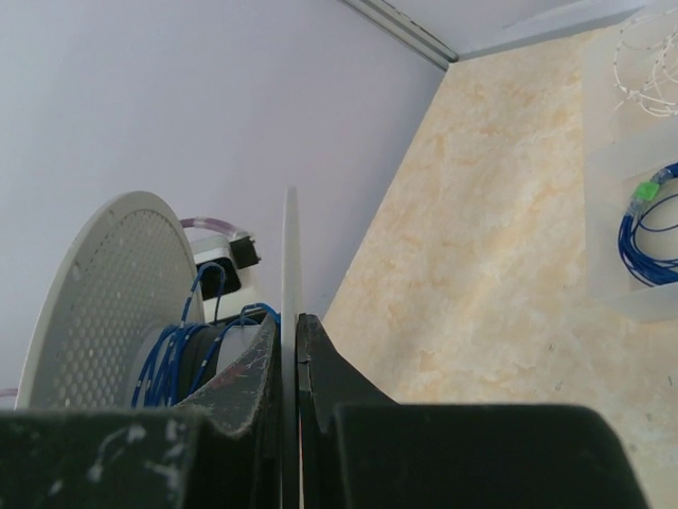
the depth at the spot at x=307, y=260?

914 mm

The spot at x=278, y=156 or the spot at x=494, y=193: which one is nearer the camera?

the spot at x=494, y=193

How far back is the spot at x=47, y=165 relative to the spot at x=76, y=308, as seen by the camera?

583 mm

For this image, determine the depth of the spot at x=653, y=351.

381 mm

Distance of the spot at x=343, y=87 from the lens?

856 mm

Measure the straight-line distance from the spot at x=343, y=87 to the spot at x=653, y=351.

661 mm

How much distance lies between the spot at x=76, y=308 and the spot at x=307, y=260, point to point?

774 mm

